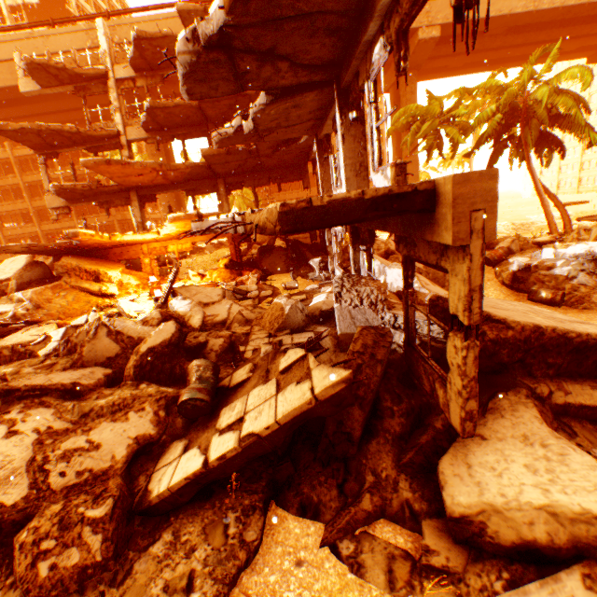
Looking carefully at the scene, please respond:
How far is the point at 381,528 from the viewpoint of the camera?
3.80 metres

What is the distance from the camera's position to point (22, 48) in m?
21.6

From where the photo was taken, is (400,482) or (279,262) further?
(279,262)

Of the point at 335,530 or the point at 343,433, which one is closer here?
the point at 335,530

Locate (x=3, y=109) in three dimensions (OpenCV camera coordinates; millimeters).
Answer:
(-25669, -16423, 25953)

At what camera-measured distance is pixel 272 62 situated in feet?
18.5

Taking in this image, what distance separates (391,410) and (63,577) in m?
4.37

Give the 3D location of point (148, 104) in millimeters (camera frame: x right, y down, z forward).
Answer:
(-7108, -9190, 14172)

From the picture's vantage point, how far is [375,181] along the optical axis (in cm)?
560

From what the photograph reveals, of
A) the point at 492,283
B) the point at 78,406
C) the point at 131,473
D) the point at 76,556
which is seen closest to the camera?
the point at 76,556

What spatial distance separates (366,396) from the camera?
432 cm

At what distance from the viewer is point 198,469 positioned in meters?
3.71

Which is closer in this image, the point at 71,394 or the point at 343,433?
the point at 343,433

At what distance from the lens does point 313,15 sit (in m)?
4.55

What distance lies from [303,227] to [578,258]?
11.6 m

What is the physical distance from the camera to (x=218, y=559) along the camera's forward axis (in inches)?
135

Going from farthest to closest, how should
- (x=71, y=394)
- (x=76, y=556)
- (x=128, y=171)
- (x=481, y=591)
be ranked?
(x=128, y=171) > (x=71, y=394) > (x=76, y=556) > (x=481, y=591)

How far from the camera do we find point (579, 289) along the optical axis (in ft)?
31.5

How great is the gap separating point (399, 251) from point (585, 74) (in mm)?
23270

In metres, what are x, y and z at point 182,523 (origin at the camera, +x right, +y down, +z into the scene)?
(-1.47, 2.86, 3.79)

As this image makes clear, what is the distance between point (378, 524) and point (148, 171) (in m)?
16.2

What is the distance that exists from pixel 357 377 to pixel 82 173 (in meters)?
46.6

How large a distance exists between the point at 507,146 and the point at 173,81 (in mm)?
28092
